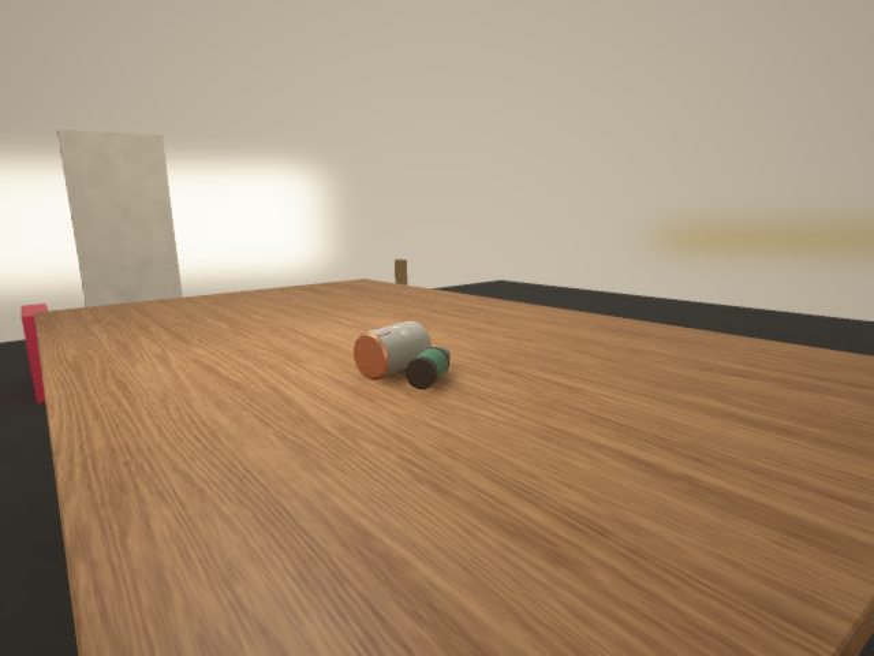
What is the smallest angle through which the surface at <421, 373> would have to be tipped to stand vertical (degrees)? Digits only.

0

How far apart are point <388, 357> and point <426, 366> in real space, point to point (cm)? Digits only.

6.8

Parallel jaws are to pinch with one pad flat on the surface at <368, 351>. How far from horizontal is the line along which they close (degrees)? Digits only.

0

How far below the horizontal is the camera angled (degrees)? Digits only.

12

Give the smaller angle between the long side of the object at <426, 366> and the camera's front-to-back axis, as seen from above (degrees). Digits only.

18

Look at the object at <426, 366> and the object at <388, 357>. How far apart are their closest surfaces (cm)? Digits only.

0.8

